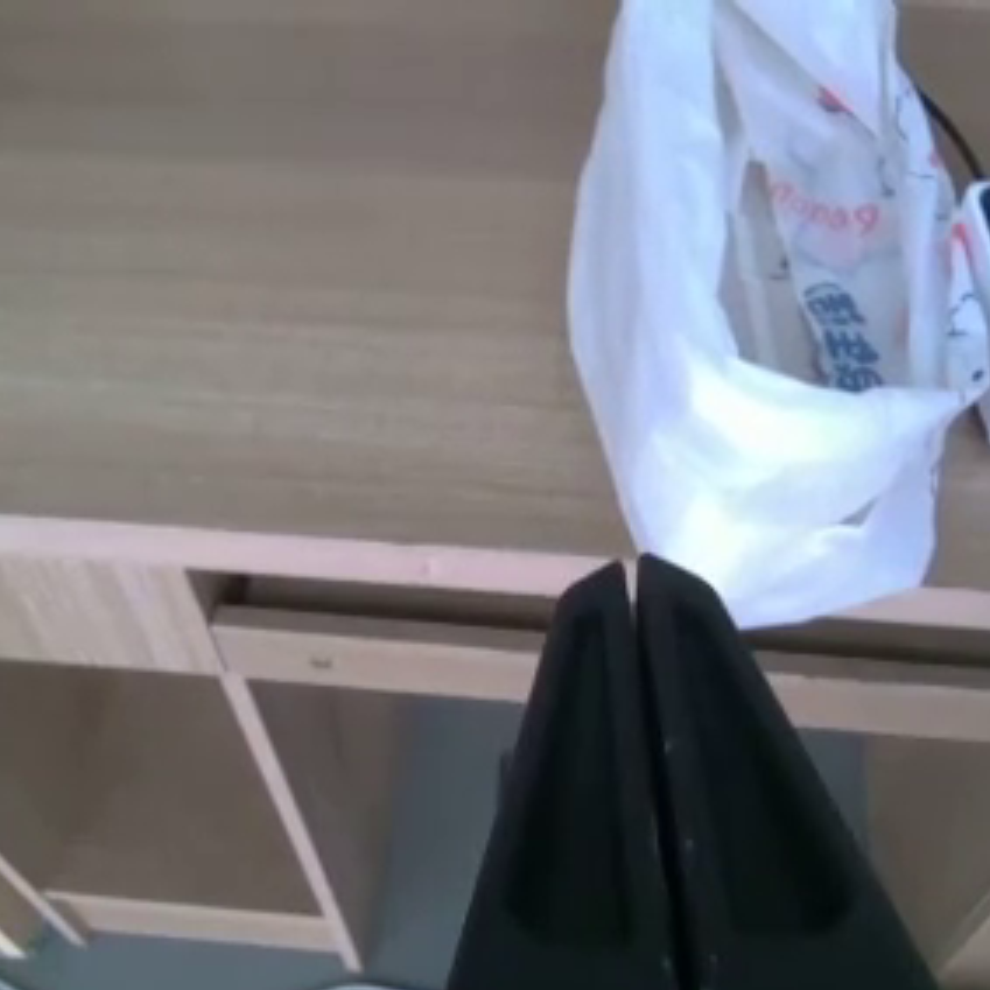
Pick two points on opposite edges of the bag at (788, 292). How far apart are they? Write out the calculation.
Physical size ≈ 19.7 cm
Endpoints: (571, 344), (963, 251)
Apparent size = √((963 − 571)² + (344 − 251)²) = 403 px
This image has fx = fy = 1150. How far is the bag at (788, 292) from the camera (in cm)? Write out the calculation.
Distance from the camera = focal length × physical size / apparent size = 1150 × 19.7 / 403 = 56.2 cm
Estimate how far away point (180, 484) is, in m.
0.53
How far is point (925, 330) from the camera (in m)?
0.53
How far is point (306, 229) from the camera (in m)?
0.63
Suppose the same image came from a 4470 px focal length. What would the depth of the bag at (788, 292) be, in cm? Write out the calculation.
Distance from the camera = focal length × physical size / apparent size = 4470 × 19.7 / 403 = 218.5 cm
